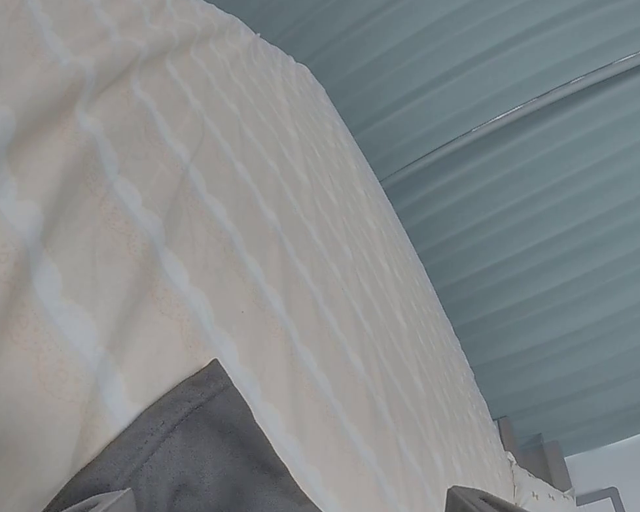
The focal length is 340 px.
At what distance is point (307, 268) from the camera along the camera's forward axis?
1.131ft

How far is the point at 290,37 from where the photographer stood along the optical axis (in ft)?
4.622

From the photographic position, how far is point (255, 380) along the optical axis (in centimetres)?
20.3

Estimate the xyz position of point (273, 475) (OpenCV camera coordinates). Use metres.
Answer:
(-0.025, 0.123, 0.164)

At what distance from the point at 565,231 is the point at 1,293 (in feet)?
5.217

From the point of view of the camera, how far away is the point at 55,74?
173 millimetres

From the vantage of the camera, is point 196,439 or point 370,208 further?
point 370,208

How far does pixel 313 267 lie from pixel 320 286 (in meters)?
0.022

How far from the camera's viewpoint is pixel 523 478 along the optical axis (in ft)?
3.420

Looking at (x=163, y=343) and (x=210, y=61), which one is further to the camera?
(x=210, y=61)

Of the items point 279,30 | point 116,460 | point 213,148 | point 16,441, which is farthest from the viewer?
point 279,30

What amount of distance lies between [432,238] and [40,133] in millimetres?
1398

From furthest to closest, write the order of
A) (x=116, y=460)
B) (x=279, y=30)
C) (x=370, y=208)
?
(x=279, y=30)
(x=370, y=208)
(x=116, y=460)

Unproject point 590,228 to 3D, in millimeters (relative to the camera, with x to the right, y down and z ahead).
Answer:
(1085, -157, 1193)

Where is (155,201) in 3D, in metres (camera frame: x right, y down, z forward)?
(-0.104, -0.038, 0.205)

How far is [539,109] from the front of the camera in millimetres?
1169

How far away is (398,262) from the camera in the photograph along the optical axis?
2.543ft

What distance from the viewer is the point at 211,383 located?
165mm

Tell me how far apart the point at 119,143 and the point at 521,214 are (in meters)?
1.423

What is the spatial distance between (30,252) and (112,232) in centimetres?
4.9

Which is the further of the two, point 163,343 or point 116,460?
point 163,343

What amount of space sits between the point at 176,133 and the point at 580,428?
207.6 cm

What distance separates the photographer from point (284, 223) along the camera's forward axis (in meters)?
0.351
